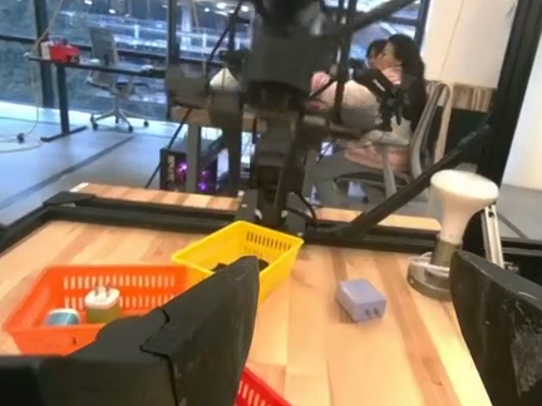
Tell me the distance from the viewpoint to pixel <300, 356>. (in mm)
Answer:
441 millimeters.
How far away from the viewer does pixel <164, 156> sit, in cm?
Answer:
247.4 centimeters.
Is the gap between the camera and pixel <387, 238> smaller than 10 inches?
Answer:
No.
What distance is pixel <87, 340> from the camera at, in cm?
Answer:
39.2 centimeters.
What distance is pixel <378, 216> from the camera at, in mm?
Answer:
687 millimeters.
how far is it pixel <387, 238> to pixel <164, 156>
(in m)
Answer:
1.978 meters.
